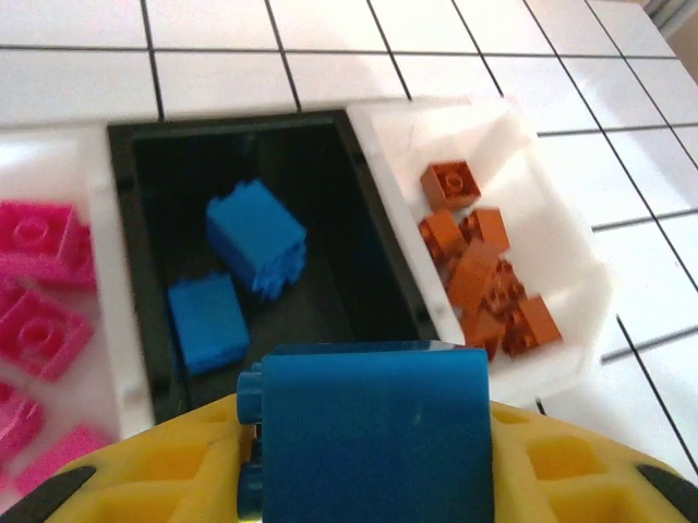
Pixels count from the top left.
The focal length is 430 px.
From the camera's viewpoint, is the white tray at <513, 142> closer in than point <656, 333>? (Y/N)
Y

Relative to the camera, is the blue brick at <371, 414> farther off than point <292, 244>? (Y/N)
N

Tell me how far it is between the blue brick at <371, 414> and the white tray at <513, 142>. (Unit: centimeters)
25.2 cm

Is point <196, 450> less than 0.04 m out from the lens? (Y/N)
N

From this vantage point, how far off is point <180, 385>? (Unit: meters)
0.170 m

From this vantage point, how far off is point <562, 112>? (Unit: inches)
16.4 in

